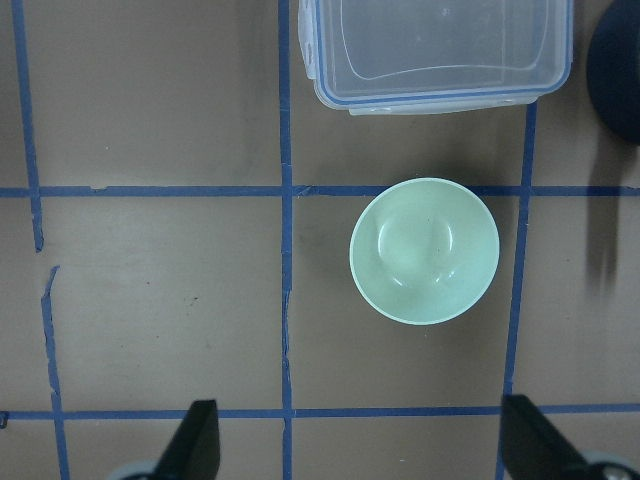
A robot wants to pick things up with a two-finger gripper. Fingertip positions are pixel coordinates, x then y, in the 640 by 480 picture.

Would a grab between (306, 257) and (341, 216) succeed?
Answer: No

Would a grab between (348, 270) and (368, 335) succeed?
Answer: No

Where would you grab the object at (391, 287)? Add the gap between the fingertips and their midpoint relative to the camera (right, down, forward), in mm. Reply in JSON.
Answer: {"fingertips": [[429, 261], [456, 325]], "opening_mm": 72, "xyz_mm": [115, 56, 453]}

